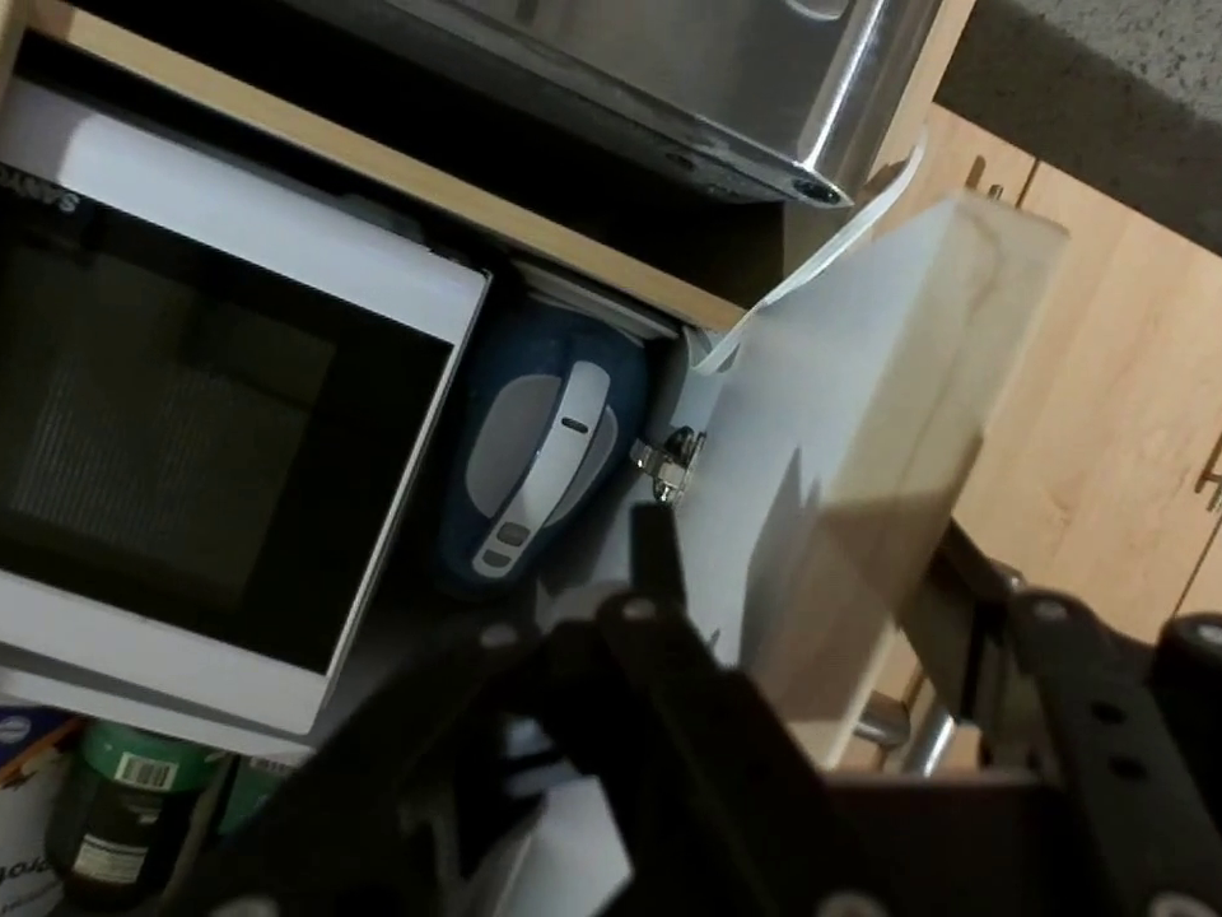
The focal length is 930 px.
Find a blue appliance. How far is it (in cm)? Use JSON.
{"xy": [547, 460], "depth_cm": 61.2}
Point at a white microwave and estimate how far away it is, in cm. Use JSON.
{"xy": [173, 383], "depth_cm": 49.0}
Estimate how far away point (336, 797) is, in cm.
9.0
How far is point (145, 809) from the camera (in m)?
0.589
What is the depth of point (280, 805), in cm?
8.9
